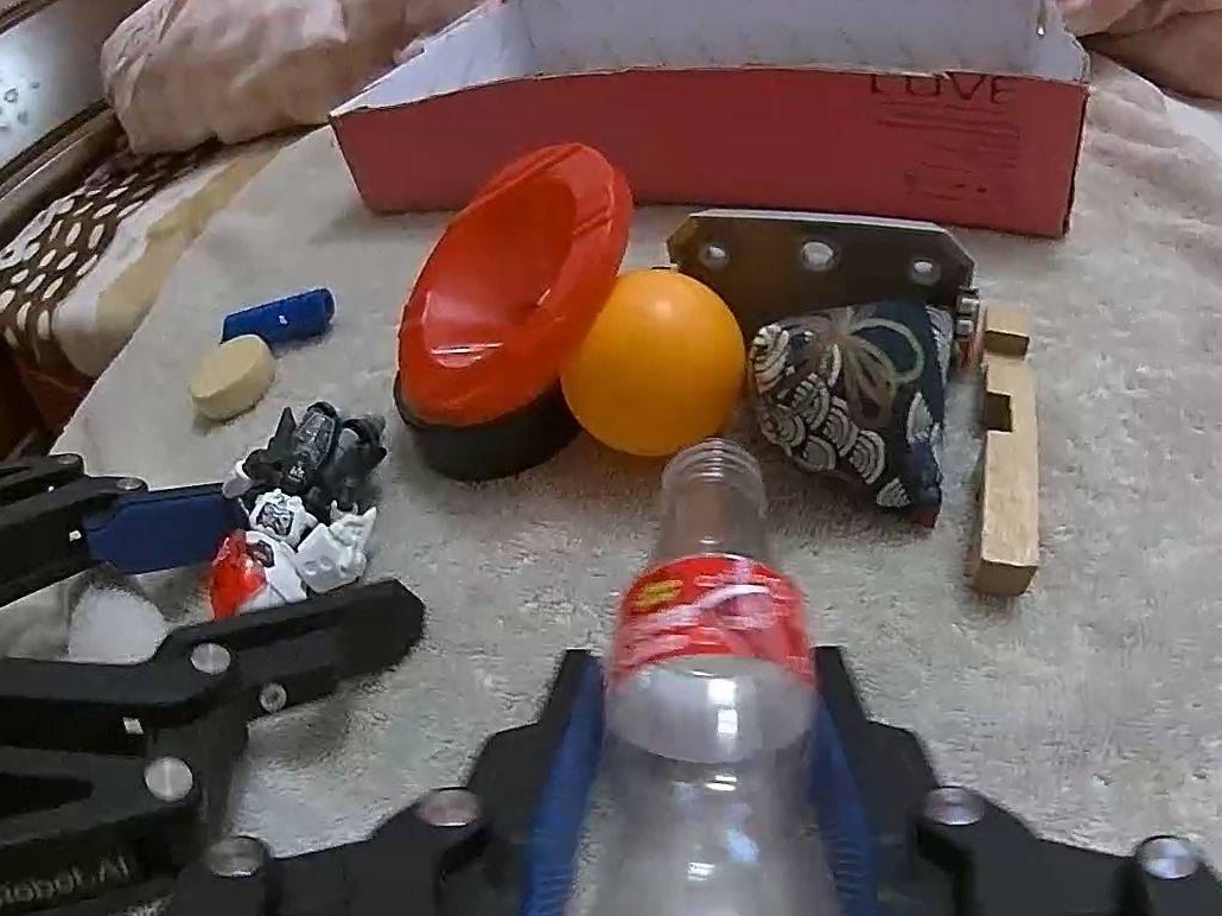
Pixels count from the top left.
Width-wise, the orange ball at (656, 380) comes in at 33 mm.
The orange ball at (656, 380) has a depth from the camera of 138 mm.
